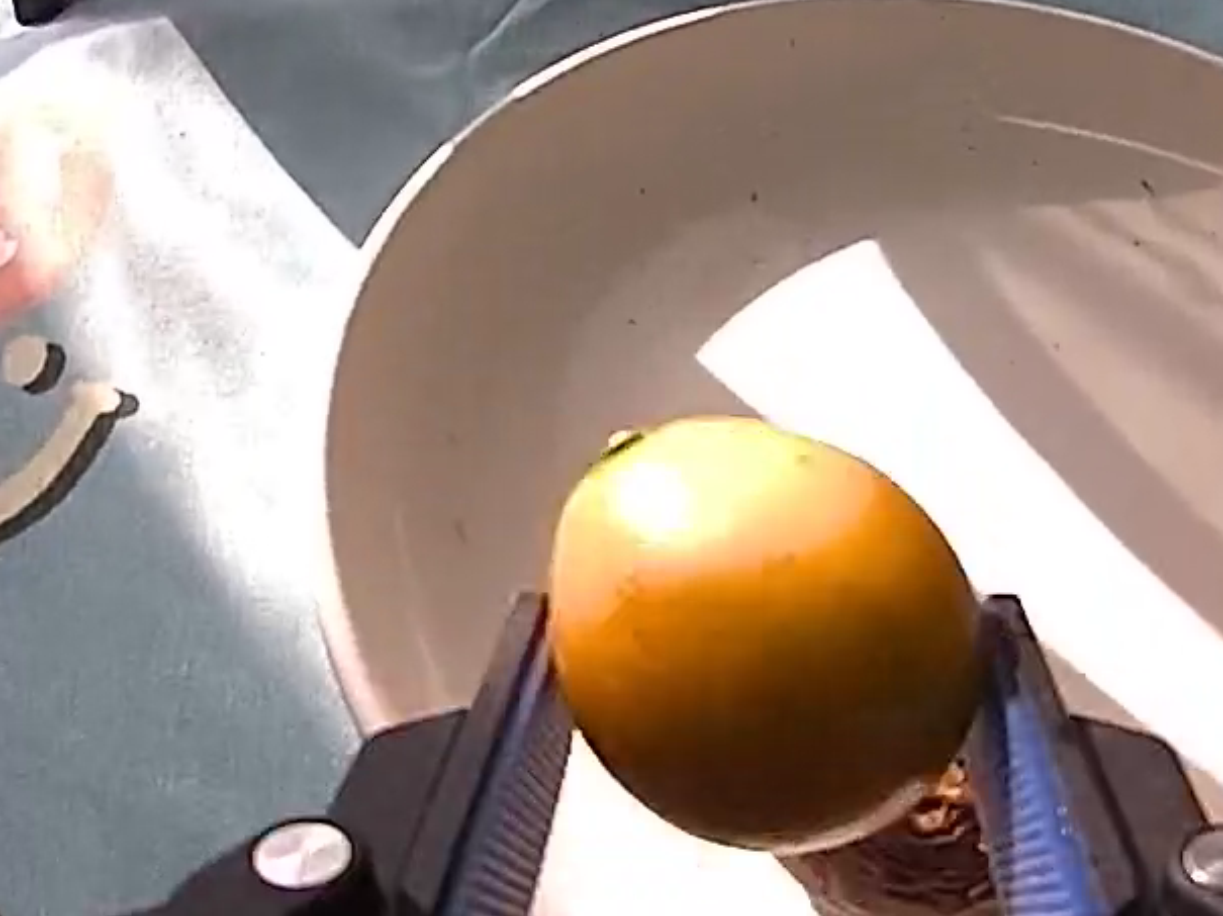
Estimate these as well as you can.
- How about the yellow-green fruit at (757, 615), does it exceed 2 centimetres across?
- yes
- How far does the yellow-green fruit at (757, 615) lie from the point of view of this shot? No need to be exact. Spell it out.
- ten centimetres
